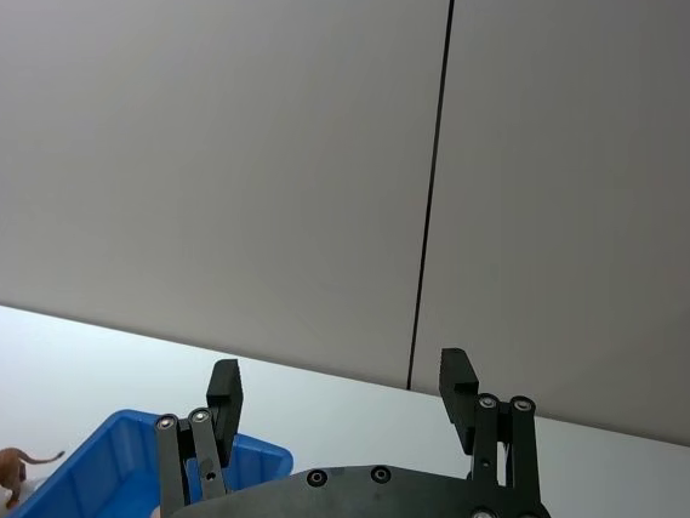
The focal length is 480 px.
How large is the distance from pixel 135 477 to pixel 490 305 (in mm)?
401

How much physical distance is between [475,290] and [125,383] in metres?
0.433

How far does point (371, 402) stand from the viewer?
0.570 meters

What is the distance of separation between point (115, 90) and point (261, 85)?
0.189 meters

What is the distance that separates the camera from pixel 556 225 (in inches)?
18.86

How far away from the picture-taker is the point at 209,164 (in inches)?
21.83

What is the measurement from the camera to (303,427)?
1.731 ft

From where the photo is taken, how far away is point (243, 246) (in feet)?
1.920

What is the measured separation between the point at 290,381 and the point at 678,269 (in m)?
0.432

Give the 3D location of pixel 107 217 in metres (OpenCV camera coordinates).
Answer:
(-0.318, -0.055, 0.624)

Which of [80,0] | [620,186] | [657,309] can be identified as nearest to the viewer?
[620,186]

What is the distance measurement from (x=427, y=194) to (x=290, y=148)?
0.157m

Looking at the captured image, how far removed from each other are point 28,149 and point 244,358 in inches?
15.83

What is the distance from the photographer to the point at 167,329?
669 millimetres

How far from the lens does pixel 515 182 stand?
474mm

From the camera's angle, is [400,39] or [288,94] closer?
[400,39]

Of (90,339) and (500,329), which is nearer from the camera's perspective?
(500,329)

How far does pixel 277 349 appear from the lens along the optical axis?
631 millimetres

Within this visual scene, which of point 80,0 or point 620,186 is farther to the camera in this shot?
point 80,0

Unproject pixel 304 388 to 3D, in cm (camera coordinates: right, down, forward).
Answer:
(-4.9, 15.8, 58.5)

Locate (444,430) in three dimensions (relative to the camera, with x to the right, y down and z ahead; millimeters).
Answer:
(109, 188, 531)

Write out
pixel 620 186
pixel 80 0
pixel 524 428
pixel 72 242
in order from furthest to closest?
1. pixel 72 242
2. pixel 80 0
3. pixel 620 186
4. pixel 524 428

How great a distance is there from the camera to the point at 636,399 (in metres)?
0.526
